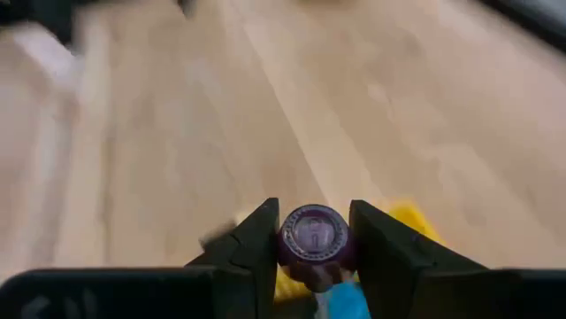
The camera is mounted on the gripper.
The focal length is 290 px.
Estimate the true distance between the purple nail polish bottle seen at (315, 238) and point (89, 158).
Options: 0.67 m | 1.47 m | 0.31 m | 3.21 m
0.31 m
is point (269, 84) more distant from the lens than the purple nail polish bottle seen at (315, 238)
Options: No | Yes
Yes
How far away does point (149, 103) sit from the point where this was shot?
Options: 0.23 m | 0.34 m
0.34 m
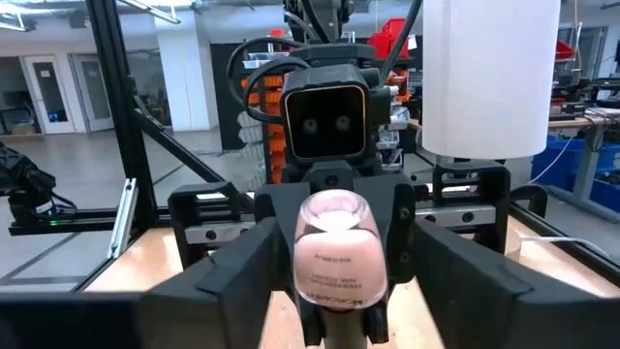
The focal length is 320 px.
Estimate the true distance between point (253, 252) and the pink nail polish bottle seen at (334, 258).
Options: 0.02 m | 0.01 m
0.02 m
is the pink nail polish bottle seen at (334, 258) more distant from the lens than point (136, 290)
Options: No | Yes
No
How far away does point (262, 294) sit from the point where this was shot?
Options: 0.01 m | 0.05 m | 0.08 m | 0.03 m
0.08 m
